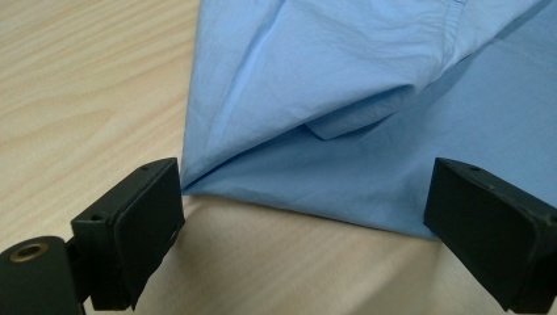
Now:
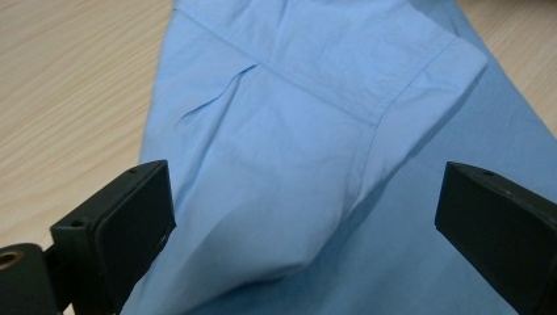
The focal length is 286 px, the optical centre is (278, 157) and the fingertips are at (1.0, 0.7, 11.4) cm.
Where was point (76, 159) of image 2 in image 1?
[123, 62]
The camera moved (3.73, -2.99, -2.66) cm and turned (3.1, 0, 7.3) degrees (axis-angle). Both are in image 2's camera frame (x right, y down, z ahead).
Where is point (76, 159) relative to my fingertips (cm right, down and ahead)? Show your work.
In image 1: (123, 62)
Lens distortion: small
With the camera's turn undone = (123, 62) rotated by (-3.1, 0, -7.3) degrees = (116, 99)
Shift in y = 99 − 159 = -60 px
Pixels from centre = 99 − 157 = -58 px
Depth = (focal length × move down − pixels from centre × move ahead) ÷ shift = (286 × (-2.99) − (-58) × (-2.66)) ÷ (-60) = (-855.14 − 154.28) ÷ (-60) = -1009.42 ÷ (-60) = 16.8 cm
Right of the camera = (x − centre x) × depth ÷ focal length = (76 − 278) × 16.8 ÷ 286 = -11.9 cm
Down from the camera = (y − centre y) × depth ÷ focal length = (159 − 157) × 16.8 ÷ 286 = 0.1 cm
Offset = (right, down, depth) − fingertips = (-11.9, 0.1, 16.8) − (1.0, 0.7, 11.4) = (-12.9, -0.6, 5.4) cm
If I closed now, would that point be between the fingertips? no
